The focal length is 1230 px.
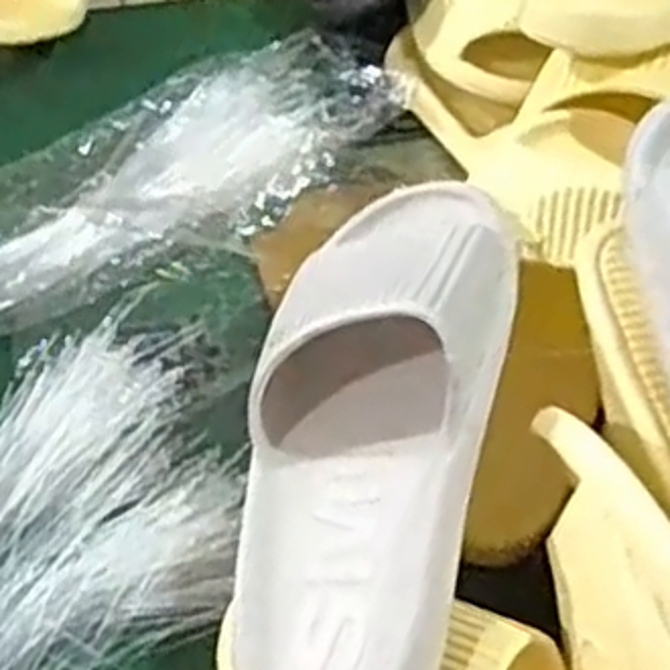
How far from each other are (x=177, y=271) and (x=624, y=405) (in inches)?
10.13

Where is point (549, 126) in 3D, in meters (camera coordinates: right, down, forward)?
(0.114, -0.112, 0.669)

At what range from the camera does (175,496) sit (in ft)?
1.910

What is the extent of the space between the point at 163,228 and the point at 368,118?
0.528 feet

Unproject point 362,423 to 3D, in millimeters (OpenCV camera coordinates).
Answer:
(12, 39, 549)

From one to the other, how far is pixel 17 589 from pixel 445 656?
0.620 feet

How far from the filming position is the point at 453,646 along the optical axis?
49.2 centimetres

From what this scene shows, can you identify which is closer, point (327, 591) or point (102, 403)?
point (327, 591)

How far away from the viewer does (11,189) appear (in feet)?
2.332

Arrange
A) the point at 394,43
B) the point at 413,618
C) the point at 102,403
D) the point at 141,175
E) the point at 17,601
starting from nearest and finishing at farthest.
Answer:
the point at 413,618
the point at 17,601
the point at 102,403
the point at 141,175
the point at 394,43

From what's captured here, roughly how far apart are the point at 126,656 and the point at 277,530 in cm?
8.5

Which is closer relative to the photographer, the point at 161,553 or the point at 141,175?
the point at 161,553

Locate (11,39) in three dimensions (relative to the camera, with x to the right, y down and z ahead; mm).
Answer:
(-201, -184, 745)

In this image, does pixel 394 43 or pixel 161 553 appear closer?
pixel 161 553

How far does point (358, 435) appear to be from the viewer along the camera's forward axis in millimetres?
546

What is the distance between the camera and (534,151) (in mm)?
664

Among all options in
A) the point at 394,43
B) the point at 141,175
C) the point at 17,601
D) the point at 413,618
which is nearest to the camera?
the point at 413,618

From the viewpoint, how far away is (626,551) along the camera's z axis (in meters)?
0.474

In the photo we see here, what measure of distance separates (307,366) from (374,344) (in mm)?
34

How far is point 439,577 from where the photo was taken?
1.596ft

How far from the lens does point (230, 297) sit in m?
0.679

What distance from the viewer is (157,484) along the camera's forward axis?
58.7 cm

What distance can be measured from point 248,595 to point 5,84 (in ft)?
1.460
